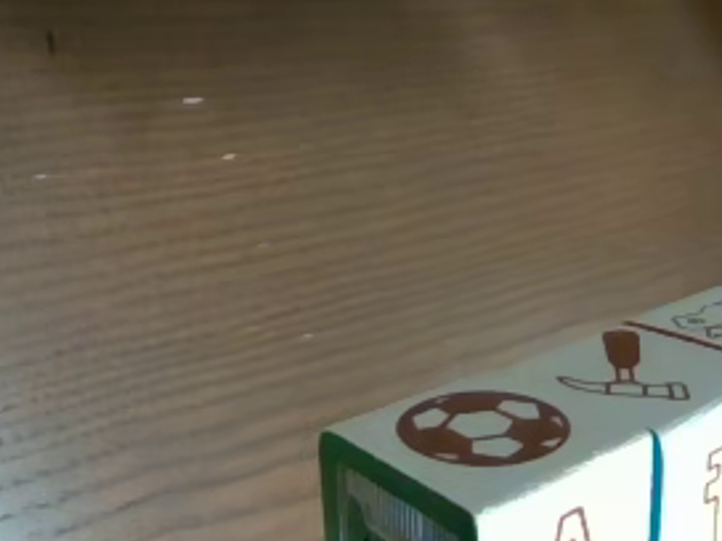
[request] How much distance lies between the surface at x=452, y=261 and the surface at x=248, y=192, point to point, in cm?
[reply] Somewhere around 8 centimeters.
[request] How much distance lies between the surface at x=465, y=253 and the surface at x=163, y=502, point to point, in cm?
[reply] Somewhere around 13 centimeters.
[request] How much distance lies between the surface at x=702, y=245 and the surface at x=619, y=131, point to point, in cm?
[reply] Somewhere around 8 centimeters.
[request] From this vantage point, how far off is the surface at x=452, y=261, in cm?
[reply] I'd estimate 29 centimeters.
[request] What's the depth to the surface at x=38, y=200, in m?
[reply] It's 0.21 meters away.
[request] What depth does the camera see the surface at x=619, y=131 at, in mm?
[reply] It's about 343 millimeters away.
